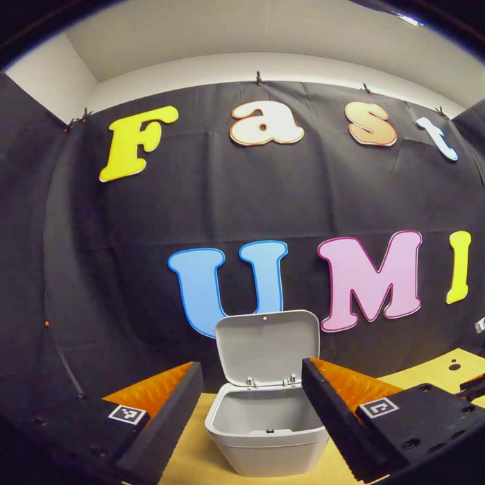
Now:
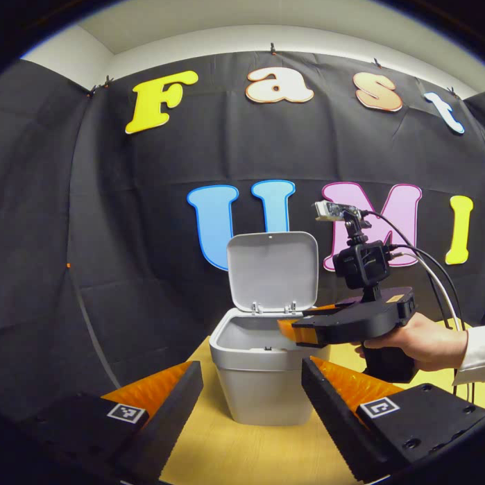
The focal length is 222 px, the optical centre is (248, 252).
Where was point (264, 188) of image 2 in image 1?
[253, 251]
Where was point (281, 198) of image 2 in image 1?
[272, 261]
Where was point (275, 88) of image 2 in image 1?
[262, 127]
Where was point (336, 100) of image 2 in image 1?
[328, 137]
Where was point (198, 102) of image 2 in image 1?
[177, 145]
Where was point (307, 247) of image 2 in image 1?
[306, 324]
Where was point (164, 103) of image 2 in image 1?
[140, 146]
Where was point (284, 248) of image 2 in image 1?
[280, 328]
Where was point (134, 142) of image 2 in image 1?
[109, 192]
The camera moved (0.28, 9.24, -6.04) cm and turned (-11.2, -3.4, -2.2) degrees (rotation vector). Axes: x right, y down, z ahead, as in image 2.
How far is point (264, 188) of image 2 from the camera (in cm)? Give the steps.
Match in image 1: (253, 251)
Lens distortion: too large to triangulate
Depth ≈ 64.8 cm
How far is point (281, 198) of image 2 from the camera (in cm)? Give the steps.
Match in image 1: (272, 261)
Lens distortion: too large to triangulate
Depth ≈ 65.2 cm
